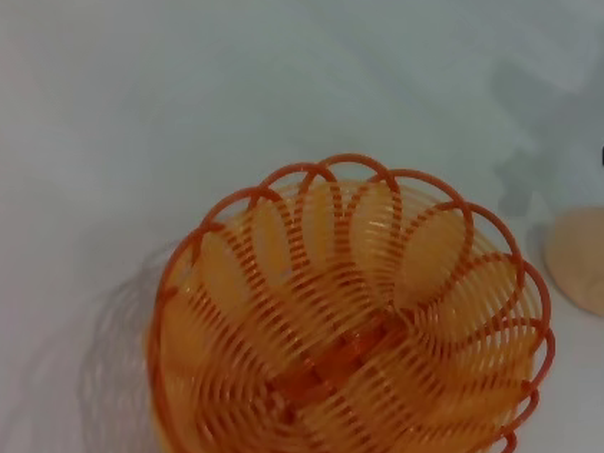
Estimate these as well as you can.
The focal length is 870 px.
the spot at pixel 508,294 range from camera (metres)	0.375
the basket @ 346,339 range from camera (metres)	0.352
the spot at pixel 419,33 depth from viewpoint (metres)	0.518
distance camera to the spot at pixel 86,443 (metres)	0.304
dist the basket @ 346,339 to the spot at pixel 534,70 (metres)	0.269
